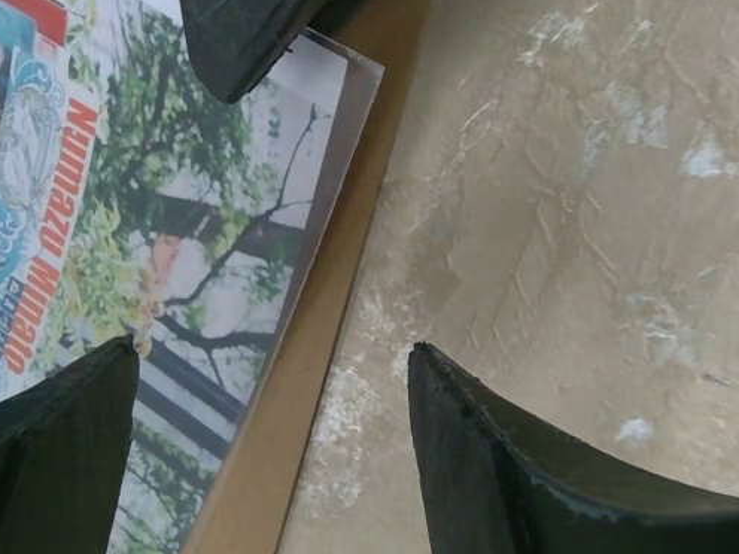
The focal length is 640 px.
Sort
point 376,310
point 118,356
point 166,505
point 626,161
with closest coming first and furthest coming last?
point 118,356, point 626,161, point 376,310, point 166,505

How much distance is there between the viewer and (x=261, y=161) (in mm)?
198

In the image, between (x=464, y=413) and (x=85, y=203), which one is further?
(x=85, y=203)

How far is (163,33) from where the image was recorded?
0.20 meters

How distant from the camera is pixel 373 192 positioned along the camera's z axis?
0.634 feet

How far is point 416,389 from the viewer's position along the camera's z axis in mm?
143

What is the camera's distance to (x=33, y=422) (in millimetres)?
91

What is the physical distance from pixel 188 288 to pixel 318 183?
0.06 meters

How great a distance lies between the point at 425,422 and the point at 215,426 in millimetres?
114

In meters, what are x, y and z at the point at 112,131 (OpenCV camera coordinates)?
(-0.088, -0.049, 0.209)

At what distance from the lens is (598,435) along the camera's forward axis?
0.19 metres

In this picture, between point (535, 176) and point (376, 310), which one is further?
point (376, 310)

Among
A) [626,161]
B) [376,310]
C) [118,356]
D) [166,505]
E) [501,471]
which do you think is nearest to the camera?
[501,471]

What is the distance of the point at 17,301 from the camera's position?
0.23m

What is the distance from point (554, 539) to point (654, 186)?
13.3 centimetres

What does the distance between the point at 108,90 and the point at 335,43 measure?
0.268 feet

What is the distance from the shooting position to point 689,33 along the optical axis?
0.546 feet

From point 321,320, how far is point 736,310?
11.6 centimetres

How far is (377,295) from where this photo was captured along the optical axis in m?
0.20

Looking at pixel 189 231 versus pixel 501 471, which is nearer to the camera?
pixel 501 471

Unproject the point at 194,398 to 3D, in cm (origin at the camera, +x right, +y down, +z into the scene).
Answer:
(-6.2, 4.3, 22.2)

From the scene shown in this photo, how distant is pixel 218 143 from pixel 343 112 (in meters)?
0.04

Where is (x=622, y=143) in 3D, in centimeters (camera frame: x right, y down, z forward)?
(6.7, -3.6, 17.6)
